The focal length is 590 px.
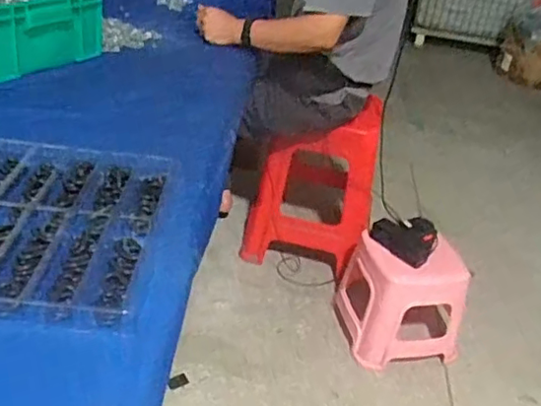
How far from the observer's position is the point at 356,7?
4.610 feet

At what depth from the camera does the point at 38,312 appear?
0.615 m

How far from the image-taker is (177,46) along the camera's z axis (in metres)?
1.432

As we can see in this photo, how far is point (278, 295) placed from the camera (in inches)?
71.33

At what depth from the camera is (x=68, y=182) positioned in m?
0.804

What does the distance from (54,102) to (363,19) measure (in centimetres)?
76.8

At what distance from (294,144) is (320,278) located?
466 millimetres

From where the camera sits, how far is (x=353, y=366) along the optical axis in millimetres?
1589

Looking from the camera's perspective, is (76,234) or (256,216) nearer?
(76,234)

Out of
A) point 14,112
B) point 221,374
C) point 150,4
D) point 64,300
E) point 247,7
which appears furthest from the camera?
point 247,7

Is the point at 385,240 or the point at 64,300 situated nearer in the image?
the point at 64,300

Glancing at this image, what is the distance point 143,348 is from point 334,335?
117.4cm

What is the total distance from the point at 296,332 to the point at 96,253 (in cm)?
109.2

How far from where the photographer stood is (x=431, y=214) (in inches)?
96.16

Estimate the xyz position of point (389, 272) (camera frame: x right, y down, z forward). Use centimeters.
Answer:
(30.8, 18.0, 153.3)

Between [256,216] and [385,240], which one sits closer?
[385,240]

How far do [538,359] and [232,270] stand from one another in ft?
3.064

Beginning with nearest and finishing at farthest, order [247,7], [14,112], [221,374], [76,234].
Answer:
[76,234]
[14,112]
[221,374]
[247,7]

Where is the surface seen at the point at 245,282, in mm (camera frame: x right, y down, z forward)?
(-77, 247, 1830)

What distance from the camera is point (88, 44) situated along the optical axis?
126.9 centimetres

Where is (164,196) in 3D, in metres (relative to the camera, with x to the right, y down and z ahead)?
(-0.150, -0.009, 0.825)

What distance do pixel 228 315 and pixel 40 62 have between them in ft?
2.893

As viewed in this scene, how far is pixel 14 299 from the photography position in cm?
62.3
